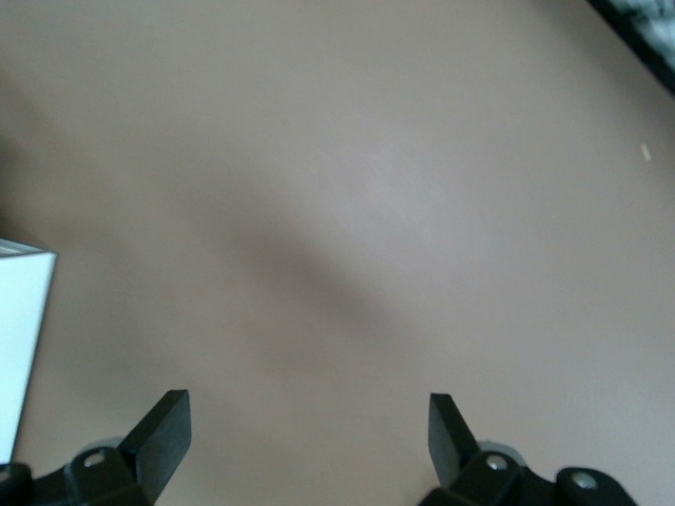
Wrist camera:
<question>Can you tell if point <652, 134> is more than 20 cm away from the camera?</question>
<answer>Yes.</answer>
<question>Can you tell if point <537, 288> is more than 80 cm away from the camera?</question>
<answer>No.</answer>
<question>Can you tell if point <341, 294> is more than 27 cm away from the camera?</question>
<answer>Yes.</answer>
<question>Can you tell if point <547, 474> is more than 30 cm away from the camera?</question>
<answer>Yes.</answer>
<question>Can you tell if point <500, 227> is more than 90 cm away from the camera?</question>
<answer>No.</answer>
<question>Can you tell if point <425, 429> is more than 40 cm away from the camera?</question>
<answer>Yes.</answer>
